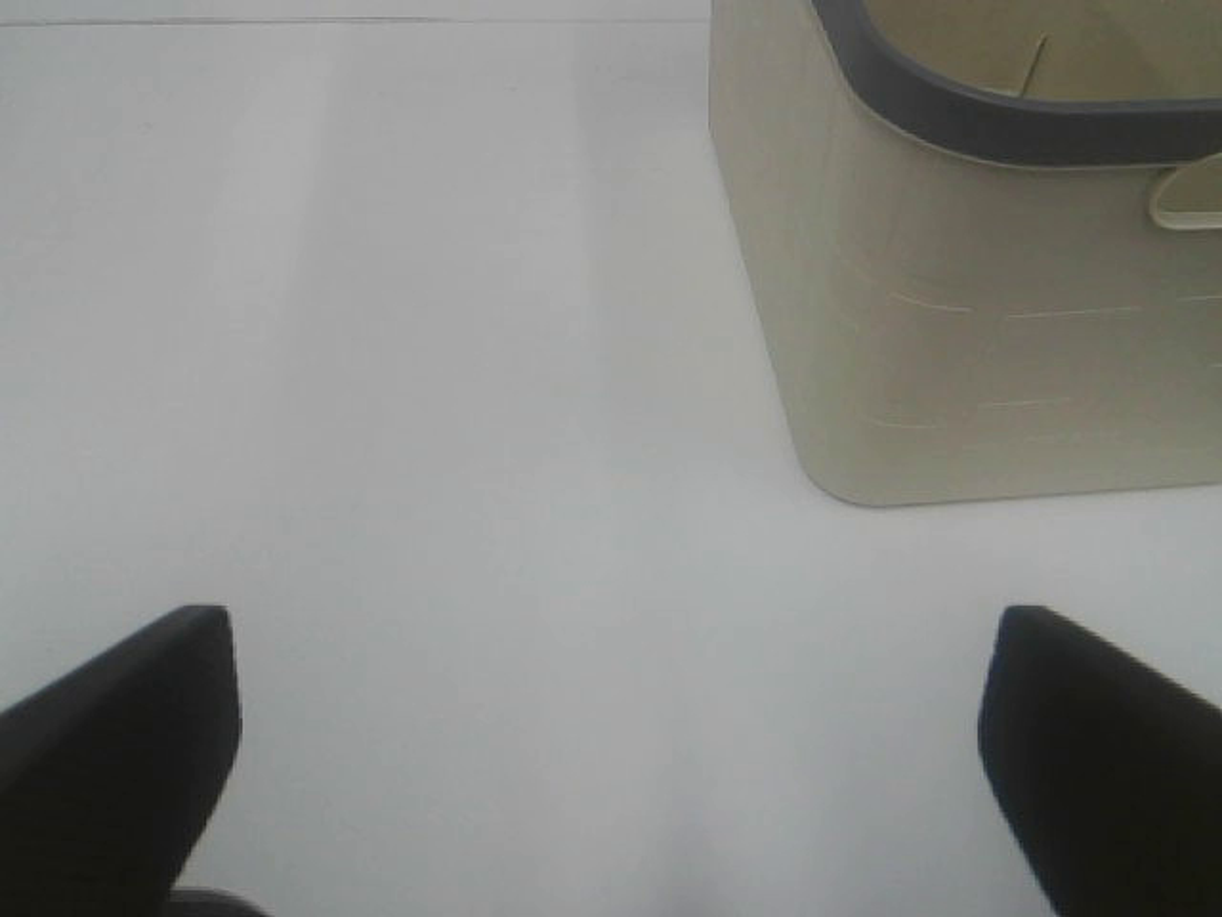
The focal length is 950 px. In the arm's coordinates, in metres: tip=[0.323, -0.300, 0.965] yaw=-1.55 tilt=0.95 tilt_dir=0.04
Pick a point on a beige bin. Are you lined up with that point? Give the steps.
Beige bin: at (955, 287)
Spot straight below the gripper: below the image
Gap right in the image ≈ 0.109 m
Gap up in the image ≈ 0.165 m
Image right, in the arm's axes = (cos(yaw), sin(yaw)) = (cos(-1.55), sin(-1.55)) = (0.021, -1.000)
Image up, in the arm's axes = (-sin(yaw), cos(yaw)) = (1.000, 0.021)
Move = gap right × image right + gap up × image up = 0.109 × (0.021, -1.000) + 0.165 × (1.000, 0.021) = (0.167, -0.106) m
New position = tip + move = (0.323, -0.300) + (0.167, -0.106) = (0.490, -0.406) m
Distance to move = √(0.167² + (-0.106)²) = 0.198 m
Lined up (within 0.02 m)? 0.198 ≥ 0.02, so no
